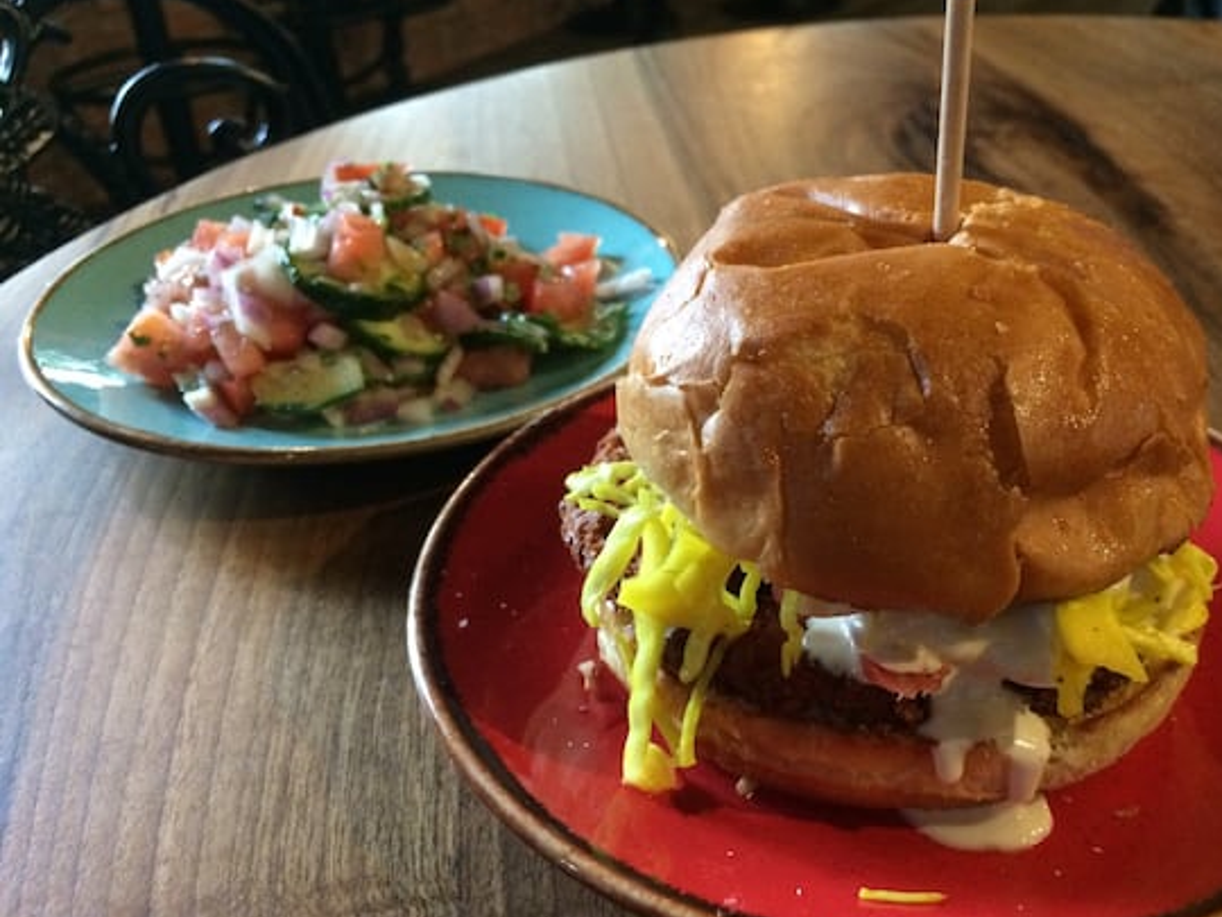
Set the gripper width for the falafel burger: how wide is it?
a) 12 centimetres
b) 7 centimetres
a) 12 centimetres
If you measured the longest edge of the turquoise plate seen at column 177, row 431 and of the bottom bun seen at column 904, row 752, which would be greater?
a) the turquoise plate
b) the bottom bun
a) the turquoise plate
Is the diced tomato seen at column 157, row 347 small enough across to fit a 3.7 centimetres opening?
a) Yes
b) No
a) Yes
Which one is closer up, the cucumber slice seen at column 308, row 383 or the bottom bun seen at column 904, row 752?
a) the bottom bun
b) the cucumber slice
a) the bottom bun
